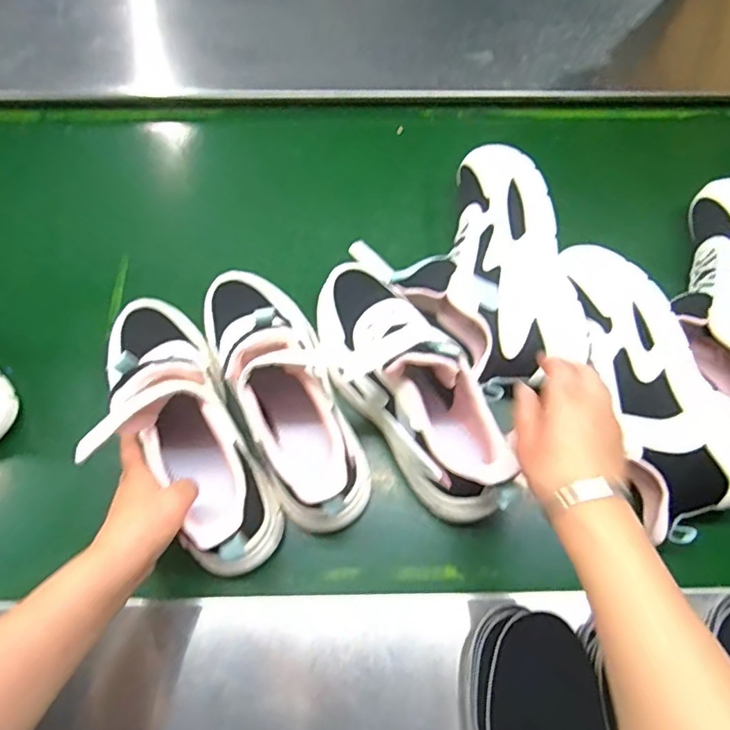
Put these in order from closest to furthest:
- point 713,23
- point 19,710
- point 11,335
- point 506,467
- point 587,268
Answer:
1. point 19,710
2. point 506,467
3. point 587,268
4. point 11,335
5. point 713,23

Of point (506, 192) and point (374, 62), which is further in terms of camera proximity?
point (374, 62)

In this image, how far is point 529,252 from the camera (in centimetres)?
52.9

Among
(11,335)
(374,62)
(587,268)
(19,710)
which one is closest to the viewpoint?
(19,710)

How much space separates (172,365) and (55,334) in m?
0.260

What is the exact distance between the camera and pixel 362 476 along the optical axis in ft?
1.650

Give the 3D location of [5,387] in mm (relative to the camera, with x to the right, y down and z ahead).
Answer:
(-350, 22, 538)

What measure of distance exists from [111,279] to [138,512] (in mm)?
312

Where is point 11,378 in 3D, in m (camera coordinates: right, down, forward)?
(-0.372, 0.014, 0.580)

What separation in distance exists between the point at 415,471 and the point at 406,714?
18.9 centimetres

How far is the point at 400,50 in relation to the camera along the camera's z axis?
716 millimetres

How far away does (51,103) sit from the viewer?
2.262ft

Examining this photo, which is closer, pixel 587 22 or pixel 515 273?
pixel 515 273

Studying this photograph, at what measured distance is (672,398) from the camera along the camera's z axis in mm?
488

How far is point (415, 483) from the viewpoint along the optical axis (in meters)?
0.511

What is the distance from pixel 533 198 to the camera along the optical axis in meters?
0.537

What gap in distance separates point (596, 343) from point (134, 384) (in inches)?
15.43

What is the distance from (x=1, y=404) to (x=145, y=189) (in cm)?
27.4

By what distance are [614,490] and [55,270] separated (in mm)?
592

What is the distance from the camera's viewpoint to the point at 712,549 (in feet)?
1.765

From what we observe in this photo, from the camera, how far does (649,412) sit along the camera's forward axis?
19.07 inches

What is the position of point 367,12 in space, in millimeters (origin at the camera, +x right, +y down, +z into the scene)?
(3, -467, 729)
